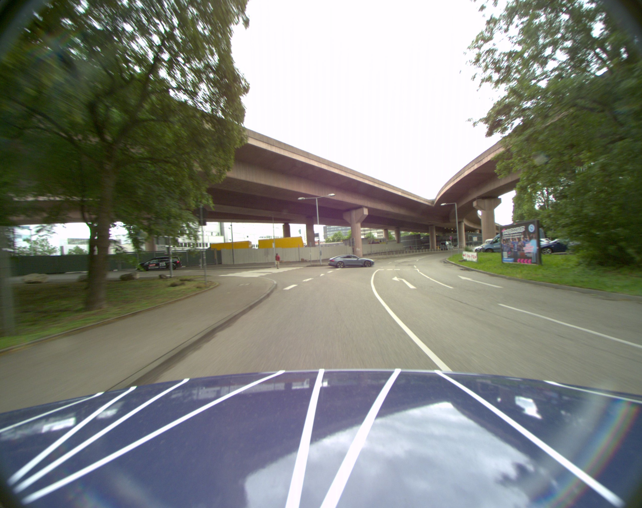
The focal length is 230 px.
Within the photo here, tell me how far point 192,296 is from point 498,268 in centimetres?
1827

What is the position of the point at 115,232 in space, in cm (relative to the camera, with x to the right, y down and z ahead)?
(-707, -83, 768)

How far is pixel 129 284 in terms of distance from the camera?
14.6 meters

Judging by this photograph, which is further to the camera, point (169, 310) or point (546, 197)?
point (546, 197)

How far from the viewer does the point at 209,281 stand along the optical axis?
15.0m

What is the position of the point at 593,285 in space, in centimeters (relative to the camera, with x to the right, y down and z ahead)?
(945, 99, 785)

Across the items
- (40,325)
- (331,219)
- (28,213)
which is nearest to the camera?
(40,325)

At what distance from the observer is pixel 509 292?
8.04 meters

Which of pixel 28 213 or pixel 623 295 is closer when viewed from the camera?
pixel 623 295

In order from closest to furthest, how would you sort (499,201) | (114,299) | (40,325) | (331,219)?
(40,325), (114,299), (499,201), (331,219)

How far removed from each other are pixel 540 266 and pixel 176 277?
971 inches

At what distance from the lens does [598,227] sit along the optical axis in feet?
32.2

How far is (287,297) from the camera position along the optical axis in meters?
8.98

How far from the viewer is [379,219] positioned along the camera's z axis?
73.8 m

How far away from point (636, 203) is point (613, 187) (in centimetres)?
87

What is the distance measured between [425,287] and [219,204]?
37206 mm

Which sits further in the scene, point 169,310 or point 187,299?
point 187,299

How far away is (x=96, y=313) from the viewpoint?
751 cm

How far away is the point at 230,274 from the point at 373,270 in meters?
12.4

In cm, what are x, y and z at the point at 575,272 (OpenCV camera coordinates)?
(1119, 71, 995)

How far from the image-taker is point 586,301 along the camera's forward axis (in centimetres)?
647

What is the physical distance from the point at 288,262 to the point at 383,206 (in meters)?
26.0

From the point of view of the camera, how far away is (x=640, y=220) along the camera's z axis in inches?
316
